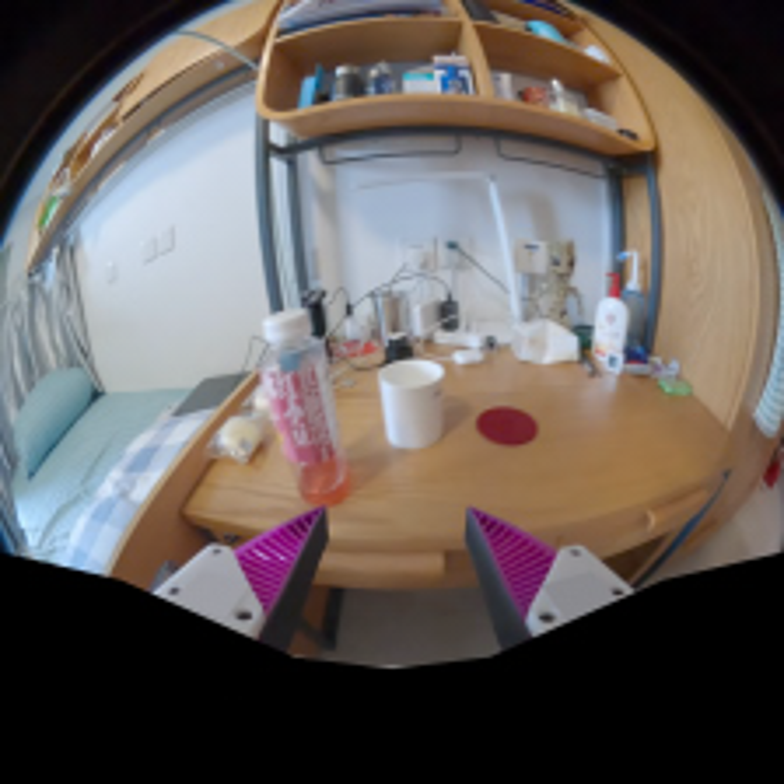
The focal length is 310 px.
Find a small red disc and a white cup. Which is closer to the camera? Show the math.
Small red disc: pixel (509, 428), depth ≈ 38.2 cm
White cup: pixel (414, 404), depth ≈ 33.2 cm
Depths: 33.2 < 38.2
Answer: white cup
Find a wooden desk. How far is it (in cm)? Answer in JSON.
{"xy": [526, 491], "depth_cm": 28.4}
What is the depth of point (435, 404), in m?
0.342
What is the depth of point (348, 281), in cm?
72.2
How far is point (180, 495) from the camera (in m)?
0.284
